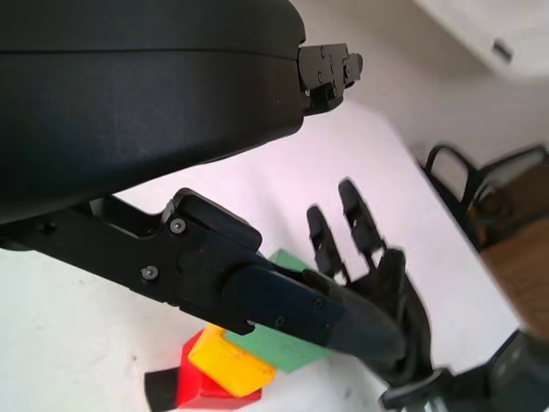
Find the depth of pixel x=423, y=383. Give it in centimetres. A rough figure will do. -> roughly 28 cm
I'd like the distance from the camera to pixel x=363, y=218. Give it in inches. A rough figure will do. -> roughly 14 in
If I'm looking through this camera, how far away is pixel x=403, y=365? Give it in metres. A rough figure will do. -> roughly 0.28 m
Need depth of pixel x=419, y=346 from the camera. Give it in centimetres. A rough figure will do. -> roughly 28 cm
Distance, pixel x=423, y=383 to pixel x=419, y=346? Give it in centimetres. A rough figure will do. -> roughly 3 cm
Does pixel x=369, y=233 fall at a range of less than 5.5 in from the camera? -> no
